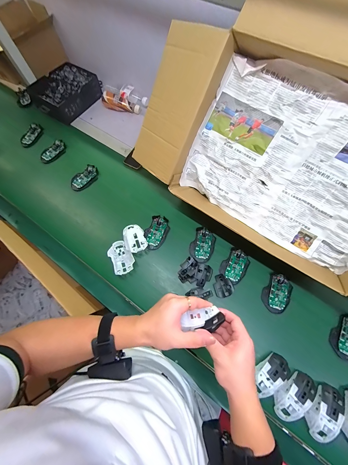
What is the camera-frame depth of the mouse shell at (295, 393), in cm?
48.1
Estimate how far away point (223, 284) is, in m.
0.582
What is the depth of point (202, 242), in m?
0.630
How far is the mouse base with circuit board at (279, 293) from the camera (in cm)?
57.9
